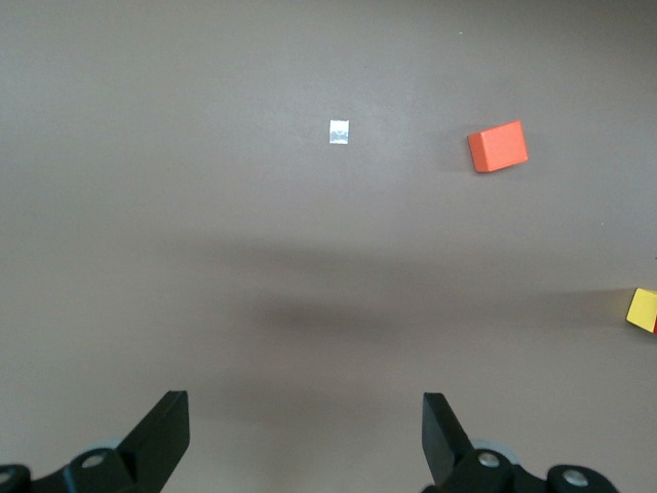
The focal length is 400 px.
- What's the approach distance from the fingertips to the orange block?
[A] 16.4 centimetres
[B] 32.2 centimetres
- B
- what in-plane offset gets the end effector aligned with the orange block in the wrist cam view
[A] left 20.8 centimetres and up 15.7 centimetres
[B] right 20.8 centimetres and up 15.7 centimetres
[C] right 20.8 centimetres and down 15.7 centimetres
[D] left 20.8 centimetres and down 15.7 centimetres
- B
